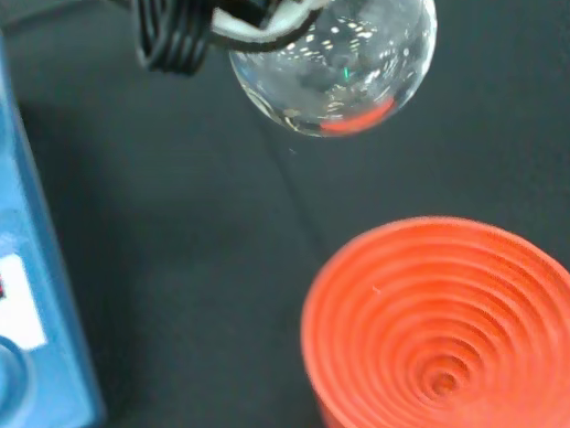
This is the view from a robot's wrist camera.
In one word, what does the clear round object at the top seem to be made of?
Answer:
Glass
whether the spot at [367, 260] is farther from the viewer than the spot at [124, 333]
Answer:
No
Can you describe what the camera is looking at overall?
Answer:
The camera looks down on a dark surface with a round, orange-red ridged object at the lower right and part of a blue object at the left edge. At the top there is a clear, shiny ball-like object, next to a coiled black cable or cord.
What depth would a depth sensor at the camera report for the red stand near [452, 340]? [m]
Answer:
0.257 m
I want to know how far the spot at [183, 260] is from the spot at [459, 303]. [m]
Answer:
0.137 m
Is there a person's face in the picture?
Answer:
No, there is no face in view.
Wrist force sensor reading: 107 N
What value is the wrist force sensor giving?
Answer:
It reads 107 N.
